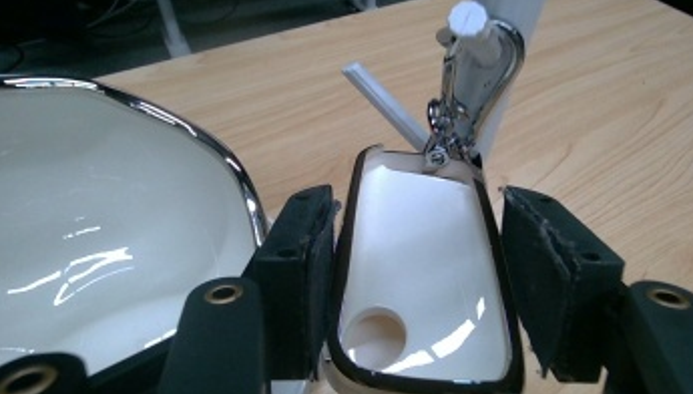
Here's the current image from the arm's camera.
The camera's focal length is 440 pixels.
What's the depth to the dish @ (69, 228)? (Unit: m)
0.186
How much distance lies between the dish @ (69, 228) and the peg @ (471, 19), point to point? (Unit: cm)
17.4
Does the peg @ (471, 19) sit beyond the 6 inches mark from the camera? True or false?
False.
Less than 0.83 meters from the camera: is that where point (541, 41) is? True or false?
True.
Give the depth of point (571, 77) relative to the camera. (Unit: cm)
35.5
